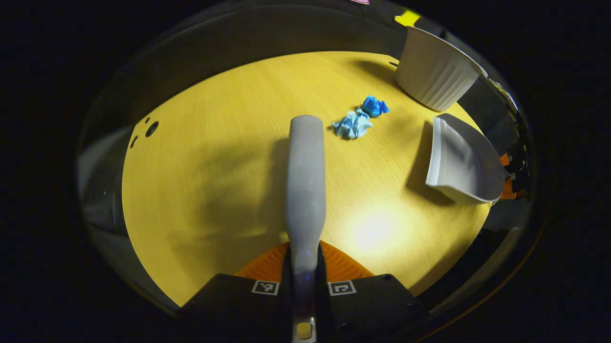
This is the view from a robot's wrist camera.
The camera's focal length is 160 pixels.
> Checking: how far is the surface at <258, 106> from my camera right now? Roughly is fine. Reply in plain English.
Depth: 24 centimetres.
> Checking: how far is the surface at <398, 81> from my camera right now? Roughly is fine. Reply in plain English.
Depth: 26 centimetres.
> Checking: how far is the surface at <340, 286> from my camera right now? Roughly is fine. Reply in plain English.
Depth: 6 centimetres.
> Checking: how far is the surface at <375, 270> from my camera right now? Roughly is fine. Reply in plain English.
Depth: 14 centimetres.
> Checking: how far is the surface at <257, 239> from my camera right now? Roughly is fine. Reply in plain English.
Depth: 16 centimetres.
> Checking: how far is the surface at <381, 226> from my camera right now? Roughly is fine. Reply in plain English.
Depth: 17 centimetres.
